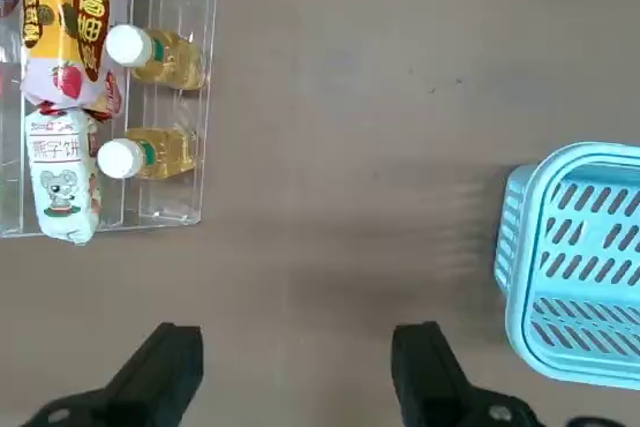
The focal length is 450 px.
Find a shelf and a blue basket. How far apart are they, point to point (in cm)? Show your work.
Shelf: pixel (177, 216), depth ~ 62.4 cm
Blue basket: pixel (601, 262), depth ~ 59.9 cm
Gap across the image ~ 58.4 cm
Depth gap = 62.4 - 59.9 = 2.5 cm
Distance = sqrt(gap across the image**2 + depth gap**2) = sqrt(58.4**2 + 2.5**2) = 58.5 cm
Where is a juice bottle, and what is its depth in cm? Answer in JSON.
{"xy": [152, 155], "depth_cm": 49.5}
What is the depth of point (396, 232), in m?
0.61
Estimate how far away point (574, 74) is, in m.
0.57
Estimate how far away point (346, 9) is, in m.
0.57
